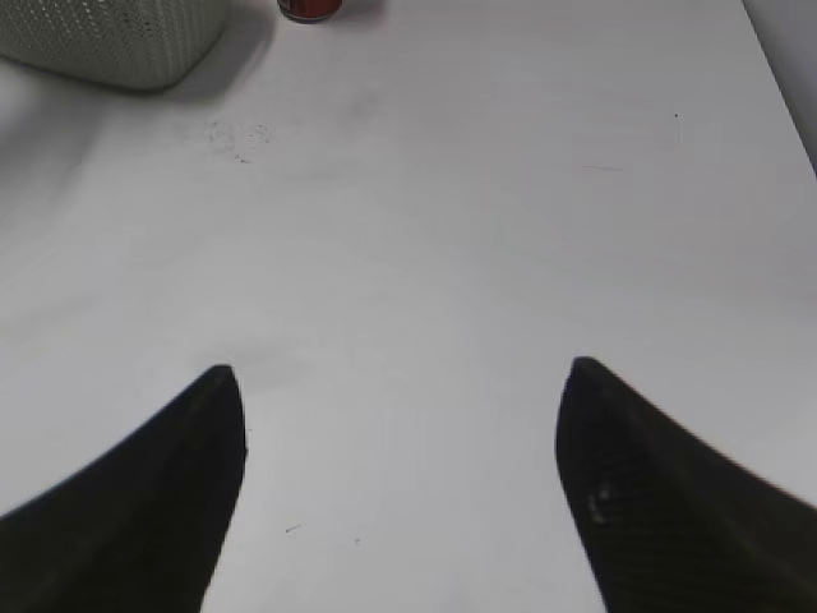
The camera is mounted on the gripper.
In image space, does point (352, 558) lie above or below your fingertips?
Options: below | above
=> below
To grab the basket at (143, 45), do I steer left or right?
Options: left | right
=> left
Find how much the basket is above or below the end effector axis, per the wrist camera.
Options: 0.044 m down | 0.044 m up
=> 0.044 m up
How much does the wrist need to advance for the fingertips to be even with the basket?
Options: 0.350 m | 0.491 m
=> 0.350 m
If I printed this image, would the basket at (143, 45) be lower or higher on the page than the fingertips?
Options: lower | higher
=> higher
